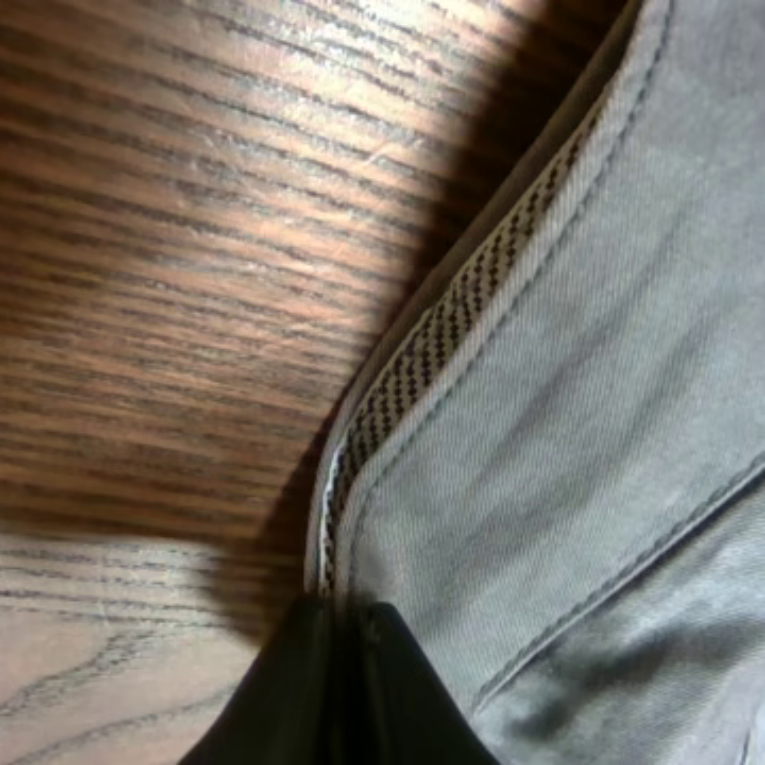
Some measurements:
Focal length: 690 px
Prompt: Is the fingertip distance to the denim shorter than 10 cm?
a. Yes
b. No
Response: a. Yes

